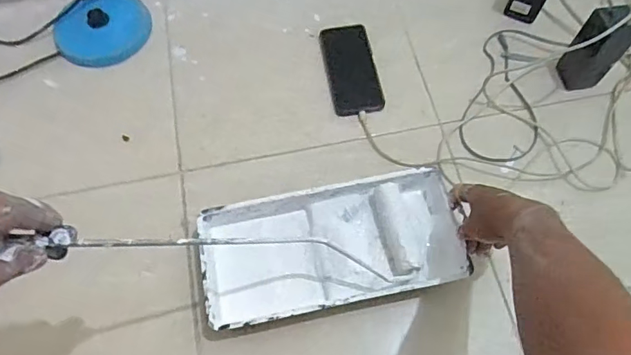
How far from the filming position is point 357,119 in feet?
2.480

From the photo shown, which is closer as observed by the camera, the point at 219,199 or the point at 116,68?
the point at 219,199

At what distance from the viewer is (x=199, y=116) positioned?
0.766 meters

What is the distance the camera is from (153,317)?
63.4cm

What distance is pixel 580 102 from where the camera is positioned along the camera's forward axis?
0.769 meters

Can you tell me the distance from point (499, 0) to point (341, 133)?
382 mm

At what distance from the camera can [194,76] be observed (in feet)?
2.593

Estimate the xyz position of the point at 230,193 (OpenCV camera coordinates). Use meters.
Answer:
(-0.125, 0.023, 0.714)

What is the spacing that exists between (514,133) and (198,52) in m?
0.525

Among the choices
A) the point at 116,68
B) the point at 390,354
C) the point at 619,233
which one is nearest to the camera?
the point at 390,354

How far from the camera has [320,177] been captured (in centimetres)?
71.8

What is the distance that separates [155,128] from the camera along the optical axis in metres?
0.751

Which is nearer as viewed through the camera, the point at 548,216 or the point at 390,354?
the point at 548,216

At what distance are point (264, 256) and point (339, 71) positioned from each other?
338 millimetres

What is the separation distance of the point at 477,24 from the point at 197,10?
486 millimetres

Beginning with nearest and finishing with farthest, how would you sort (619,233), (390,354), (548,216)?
(548,216), (390,354), (619,233)

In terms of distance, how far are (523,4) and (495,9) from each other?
46 millimetres

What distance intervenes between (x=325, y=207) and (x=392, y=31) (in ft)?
1.162

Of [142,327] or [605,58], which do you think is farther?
[605,58]

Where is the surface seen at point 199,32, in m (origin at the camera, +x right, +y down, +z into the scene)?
(-0.200, -0.250, 0.833)

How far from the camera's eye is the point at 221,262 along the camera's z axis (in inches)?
24.84

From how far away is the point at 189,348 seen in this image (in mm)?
617

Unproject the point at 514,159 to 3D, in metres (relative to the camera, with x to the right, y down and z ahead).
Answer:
(0.297, -0.027, 0.722)
